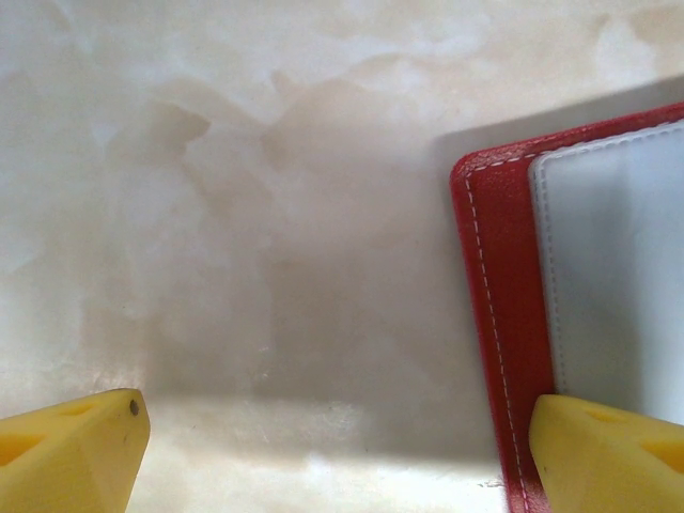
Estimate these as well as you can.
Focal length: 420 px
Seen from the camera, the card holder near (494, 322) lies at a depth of 9.1cm.
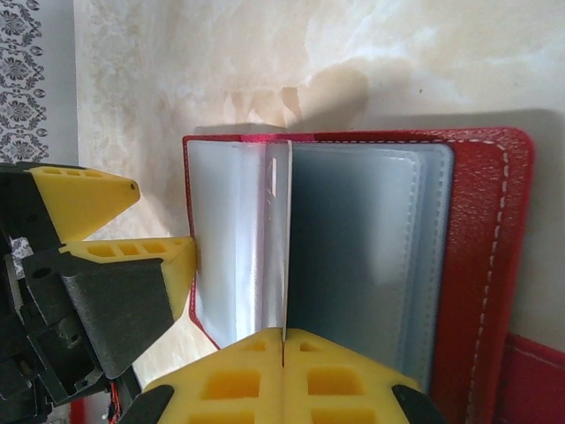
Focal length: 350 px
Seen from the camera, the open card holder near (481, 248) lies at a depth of 7.3cm.
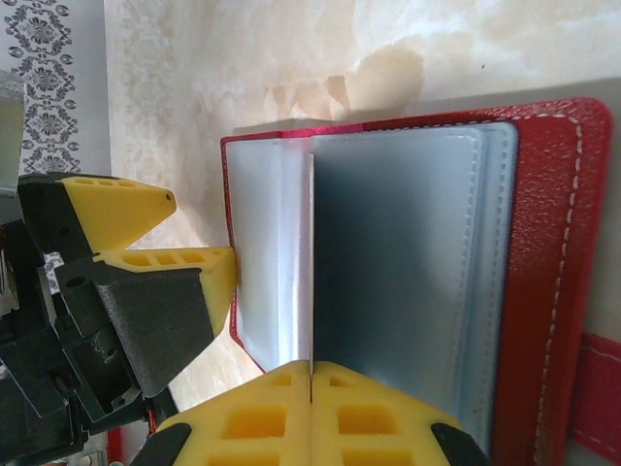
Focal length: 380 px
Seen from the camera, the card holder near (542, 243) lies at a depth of 7.2cm.
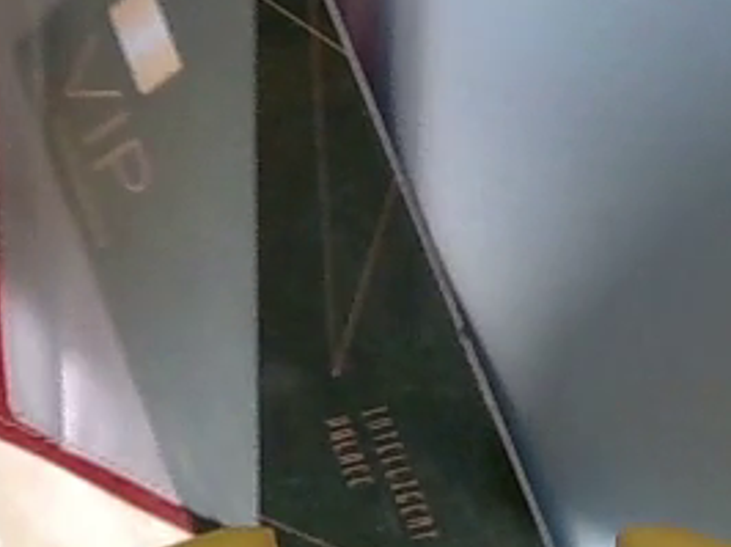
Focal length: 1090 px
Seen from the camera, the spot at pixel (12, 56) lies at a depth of 14.3cm.
